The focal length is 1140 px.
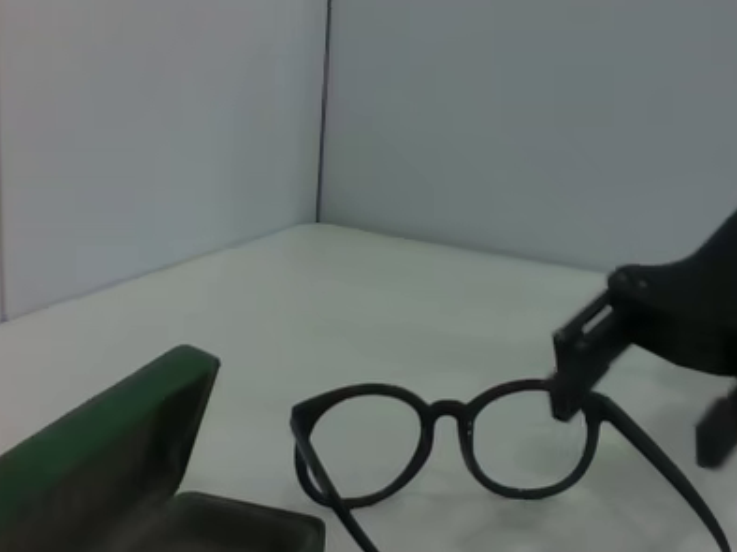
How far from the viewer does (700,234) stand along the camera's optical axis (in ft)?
2.867

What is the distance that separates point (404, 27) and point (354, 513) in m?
0.553

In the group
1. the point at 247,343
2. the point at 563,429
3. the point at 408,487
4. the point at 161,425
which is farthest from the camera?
the point at 247,343

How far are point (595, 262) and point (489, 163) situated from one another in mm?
118

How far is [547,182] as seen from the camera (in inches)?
36.14

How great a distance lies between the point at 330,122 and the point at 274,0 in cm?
13.7

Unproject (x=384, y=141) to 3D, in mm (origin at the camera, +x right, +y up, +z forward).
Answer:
(13, 114, 974)

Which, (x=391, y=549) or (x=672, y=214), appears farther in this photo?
(x=672, y=214)

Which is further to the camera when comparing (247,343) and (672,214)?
(672,214)

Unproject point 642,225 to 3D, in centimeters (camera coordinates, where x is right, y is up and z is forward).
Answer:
(21.3, 3.9, 89.2)

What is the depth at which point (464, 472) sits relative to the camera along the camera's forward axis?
0.526 meters

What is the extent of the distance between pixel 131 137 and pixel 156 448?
1.285ft

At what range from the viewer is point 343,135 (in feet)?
3.249

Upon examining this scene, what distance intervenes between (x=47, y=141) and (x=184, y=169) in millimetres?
147

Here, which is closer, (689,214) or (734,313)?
(734,313)

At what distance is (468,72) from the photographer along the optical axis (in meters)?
0.925

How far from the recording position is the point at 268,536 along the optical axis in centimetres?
42.0

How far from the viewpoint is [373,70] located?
96.2cm

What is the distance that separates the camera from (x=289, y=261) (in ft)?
2.870

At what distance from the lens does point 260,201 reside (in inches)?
36.64

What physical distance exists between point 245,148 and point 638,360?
0.358m

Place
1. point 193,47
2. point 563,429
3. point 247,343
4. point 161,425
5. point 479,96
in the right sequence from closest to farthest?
point 161,425 < point 563,429 < point 247,343 < point 193,47 < point 479,96

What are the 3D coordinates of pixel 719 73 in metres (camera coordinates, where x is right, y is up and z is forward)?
(0.254, 0.146, 0.842)
